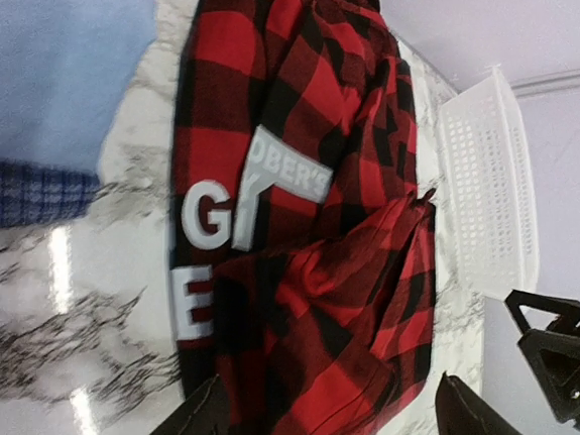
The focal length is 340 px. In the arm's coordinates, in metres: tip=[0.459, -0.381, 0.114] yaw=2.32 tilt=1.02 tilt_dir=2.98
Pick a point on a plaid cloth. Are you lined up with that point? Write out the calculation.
Plaid cloth: pixel (36, 194)
Where the gripper would land if lowered straight down: (181, 343)
Gap right in the image ~ -0.074 m
Gap up in the image ~ 0.062 m
Image right, in the arm's axes = (cos(yaw), sin(yaw)) = (cos(2.32), sin(2.32)) = (-0.681, 0.732)
Image up, in the arm's axes = (-sin(yaw), cos(yaw)) = (-0.732, -0.681)
Move = gap right * image right + gap up * image up = -0.074 * (-0.681, 0.732) + 0.062 * (-0.732, -0.681) = (0.005, -0.096) m
New position = tip + move = (0.459, -0.381) + (0.005, -0.096) = (0.464, -0.477) m
Length of the move = sqrt(0.005**2 + (-0.096)**2) = 0.096 m
Lined up (within 0.02 m)? 0.096 >= 0.02, so no
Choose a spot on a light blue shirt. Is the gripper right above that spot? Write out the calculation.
Light blue shirt: pixel (77, 29)
Where the gripper would land if lowered straight down: (181, 343)
Gap right in the image ~ -0.074 m
Gap up in the image ~ 0.099 m
Image right, in the arm's axes = (cos(yaw), sin(yaw)) = (cos(2.32), sin(2.32)) = (-0.681, 0.732)
Image up, in the arm's axes = (-sin(yaw), cos(yaw)) = (-0.732, -0.681)
Move = gap right * image right + gap up * image up = -0.074 * (-0.681, 0.732) + 0.099 * (-0.732, -0.681) = (-0.022, -0.122) m
New position = tip + move = (0.459, -0.381) + (-0.022, -0.122) = (0.437, -0.503) m
Length of the move = sqrt((-0.022)**2 + (-0.122)**2) = 0.124 m
Lined up (within 0.02 m)? 0.124 >= 0.02, so no
